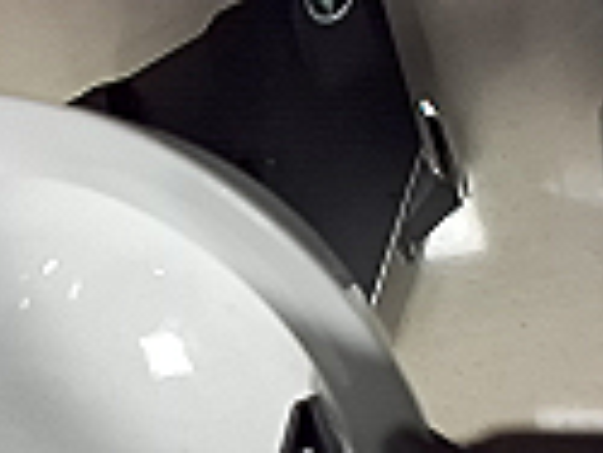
[request] What's farther from the viewpoint: the pale bowl @ [94, 315] or pixel [344, 416]?
[reply] the pale bowl @ [94, 315]
[request] what is distance of pixel [306, 267] to the camera
[reply] 0.118m
[request] Is pixel [494, 349] further back in the scene than pixel [127, 431]?
[reply] yes
[request] Find the depth of pixel [219, 349].
[reply] 0.153m
